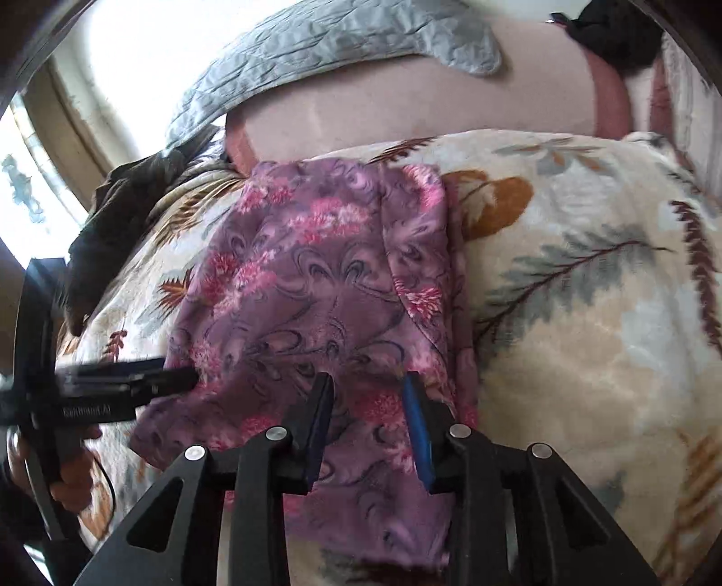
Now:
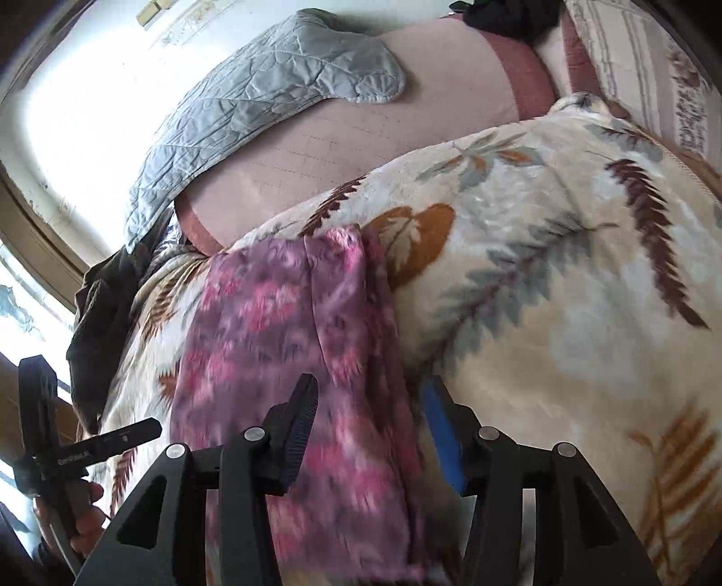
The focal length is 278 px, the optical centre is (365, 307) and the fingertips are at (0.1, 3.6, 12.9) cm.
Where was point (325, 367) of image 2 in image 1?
[397, 295]
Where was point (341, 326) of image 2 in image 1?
[417, 258]
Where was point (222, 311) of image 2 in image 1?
[265, 218]
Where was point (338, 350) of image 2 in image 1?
[412, 281]
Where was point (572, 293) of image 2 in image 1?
[641, 292]
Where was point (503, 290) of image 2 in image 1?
[577, 271]
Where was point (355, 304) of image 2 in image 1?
[434, 239]
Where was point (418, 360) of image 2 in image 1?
[484, 316]
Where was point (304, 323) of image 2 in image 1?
[373, 245]
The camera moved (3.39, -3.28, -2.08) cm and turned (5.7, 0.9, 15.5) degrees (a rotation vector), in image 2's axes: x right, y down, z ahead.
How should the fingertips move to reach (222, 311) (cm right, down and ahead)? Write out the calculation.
In image 1: (265, 218)
Lens distortion: too large to triangulate
Depth ≈ 24.3 cm
Right of the camera ≈ -13.9 cm
Down from the camera ≈ 0.4 cm
From the fingertips = (right, down, depth) - fingertips = (-13.9, 0.4, 24.3) - (0.1, 3.6, 12.9) = (-14.0, -3.2, 11.4) cm
Is that point where the fingertips would close? no
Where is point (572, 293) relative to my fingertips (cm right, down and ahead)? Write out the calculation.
In image 1: (641, 292)
Lens distortion: too large to triangulate
Depth ≈ 12.9 cm
Right of the camera ≈ 12.1 cm
Down from the camera ≈ -0.9 cm
From the fingertips = (right, down, depth) - fingertips = (12.1, -0.9, 12.9) - (0.1, 3.6, 12.9) = (12.0, -4.5, 0.0) cm
Is that point where the fingertips would close? no
